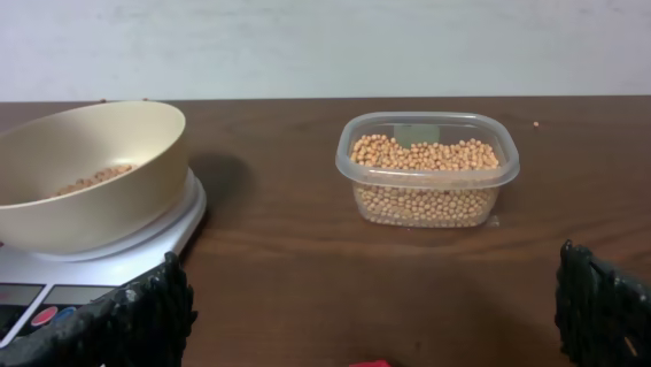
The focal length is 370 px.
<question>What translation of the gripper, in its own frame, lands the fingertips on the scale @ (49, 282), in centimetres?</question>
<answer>left by 24.2 centimetres; down by 13.4 centimetres; forward by 14.5 centimetres</answer>
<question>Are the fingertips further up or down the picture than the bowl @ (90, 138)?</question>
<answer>down</answer>
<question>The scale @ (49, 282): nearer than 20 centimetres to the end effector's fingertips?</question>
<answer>no</answer>
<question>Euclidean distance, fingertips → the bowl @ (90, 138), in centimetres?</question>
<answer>roughly 38.8 centimetres</answer>
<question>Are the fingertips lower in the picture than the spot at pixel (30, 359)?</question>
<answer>no</answer>
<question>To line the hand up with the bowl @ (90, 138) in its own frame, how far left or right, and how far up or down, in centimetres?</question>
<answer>left by 27.4 centimetres; down by 6.3 centimetres</answer>
